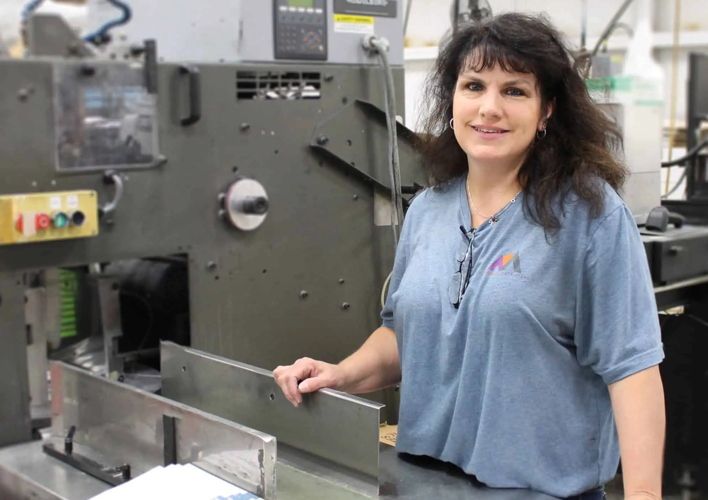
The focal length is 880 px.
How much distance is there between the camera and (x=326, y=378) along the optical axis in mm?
1316

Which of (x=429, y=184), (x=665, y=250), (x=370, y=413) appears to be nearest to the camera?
(x=370, y=413)

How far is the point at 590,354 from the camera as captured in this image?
1.19 metres

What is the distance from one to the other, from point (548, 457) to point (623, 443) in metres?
0.14

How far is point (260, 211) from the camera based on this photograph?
1.61 meters

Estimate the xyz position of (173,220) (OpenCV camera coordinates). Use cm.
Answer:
(-32, -5, 154)

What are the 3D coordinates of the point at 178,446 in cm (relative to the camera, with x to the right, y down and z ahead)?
(-25, 28, 125)

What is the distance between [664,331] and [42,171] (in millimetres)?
1591

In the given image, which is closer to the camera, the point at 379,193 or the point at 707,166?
the point at 379,193

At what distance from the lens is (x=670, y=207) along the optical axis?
98.3 inches

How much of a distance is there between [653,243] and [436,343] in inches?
51.9

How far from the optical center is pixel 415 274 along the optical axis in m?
1.33

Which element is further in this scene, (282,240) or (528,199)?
(282,240)

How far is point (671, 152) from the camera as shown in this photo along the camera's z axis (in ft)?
8.92

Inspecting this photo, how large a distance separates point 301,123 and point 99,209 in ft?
1.50

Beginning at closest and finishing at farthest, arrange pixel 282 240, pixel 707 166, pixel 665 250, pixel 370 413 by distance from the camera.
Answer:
pixel 370 413 → pixel 282 240 → pixel 665 250 → pixel 707 166

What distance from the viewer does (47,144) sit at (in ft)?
4.48

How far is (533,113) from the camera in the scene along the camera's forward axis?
4.11ft

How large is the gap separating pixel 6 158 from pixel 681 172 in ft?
6.31

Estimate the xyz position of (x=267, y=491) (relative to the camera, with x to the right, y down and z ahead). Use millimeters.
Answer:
(-113, 316, 1143)

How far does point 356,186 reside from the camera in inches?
71.9

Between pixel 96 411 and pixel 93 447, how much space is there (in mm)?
60
